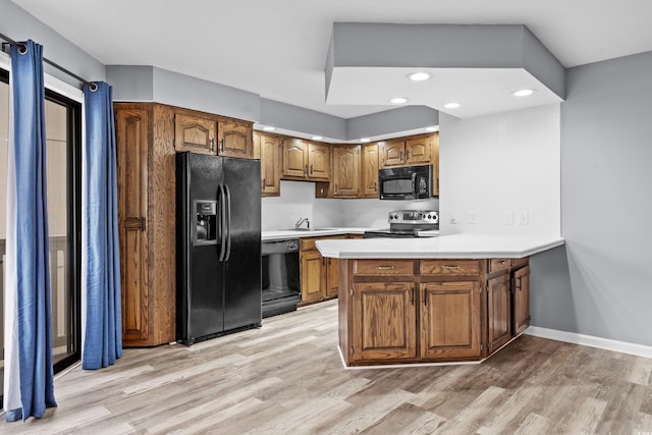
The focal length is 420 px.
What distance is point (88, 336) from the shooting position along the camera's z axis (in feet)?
10.3

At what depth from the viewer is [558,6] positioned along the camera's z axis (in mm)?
2588

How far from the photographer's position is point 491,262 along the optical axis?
3.17 m

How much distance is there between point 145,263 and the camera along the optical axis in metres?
3.62

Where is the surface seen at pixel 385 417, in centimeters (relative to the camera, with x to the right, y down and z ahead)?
(33, 112, 238)

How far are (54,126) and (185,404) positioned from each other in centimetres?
226

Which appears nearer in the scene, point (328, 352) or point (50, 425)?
point (50, 425)

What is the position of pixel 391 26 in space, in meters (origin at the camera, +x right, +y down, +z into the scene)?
(0.43, -1.26, 2.79)

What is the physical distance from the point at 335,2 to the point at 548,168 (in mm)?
2520

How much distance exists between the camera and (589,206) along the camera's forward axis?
143 inches

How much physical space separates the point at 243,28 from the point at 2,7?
1370 mm

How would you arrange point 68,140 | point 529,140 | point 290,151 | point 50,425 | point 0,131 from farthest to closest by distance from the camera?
point 290,151, point 529,140, point 68,140, point 0,131, point 50,425

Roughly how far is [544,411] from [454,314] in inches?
32.2

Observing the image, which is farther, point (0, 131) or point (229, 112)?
point (229, 112)

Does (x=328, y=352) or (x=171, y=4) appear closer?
(x=171, y=4)

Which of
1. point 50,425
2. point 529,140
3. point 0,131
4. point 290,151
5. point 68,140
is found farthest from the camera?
point 290,151

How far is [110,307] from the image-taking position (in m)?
3.31

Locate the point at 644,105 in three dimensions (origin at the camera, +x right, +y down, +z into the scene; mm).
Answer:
(2521, -887, 3352)

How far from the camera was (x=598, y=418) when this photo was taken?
7.71 feet

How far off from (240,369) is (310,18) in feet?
8.17

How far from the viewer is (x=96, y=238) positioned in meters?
3.18

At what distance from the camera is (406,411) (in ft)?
8.02

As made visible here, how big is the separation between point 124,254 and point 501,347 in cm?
326
